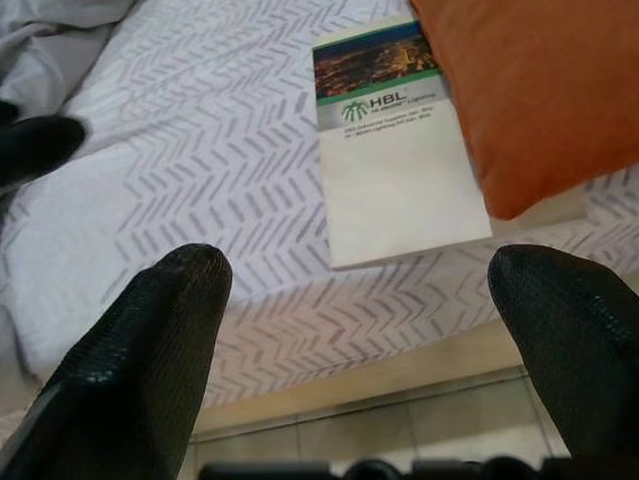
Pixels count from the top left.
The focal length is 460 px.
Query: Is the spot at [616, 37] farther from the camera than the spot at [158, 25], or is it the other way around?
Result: spot at [158, 25]
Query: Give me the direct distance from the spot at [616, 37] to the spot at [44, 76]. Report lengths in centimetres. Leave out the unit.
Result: 64.2
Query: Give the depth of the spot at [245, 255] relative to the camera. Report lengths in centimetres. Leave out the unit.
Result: 41.6
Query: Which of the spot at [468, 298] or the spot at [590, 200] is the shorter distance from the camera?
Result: spot at [590, 200]
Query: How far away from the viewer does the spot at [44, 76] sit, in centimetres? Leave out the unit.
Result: 60.5
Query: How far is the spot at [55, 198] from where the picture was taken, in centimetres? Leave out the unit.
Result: 52.6
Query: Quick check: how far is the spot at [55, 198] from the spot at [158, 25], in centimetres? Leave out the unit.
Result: 30.5
